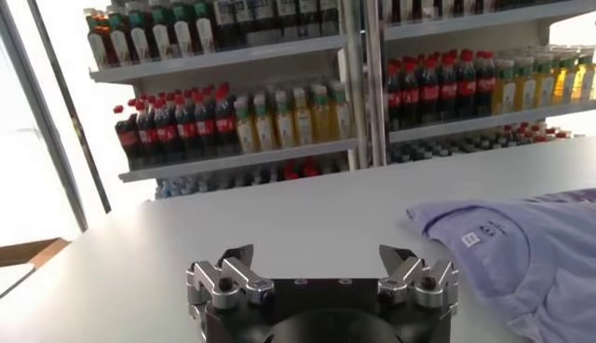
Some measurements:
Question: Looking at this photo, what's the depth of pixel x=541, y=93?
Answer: Roughly 44.7in

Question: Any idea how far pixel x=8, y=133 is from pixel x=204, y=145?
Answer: Roughly 54.4in

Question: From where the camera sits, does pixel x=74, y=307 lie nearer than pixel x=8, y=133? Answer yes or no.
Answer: Yes

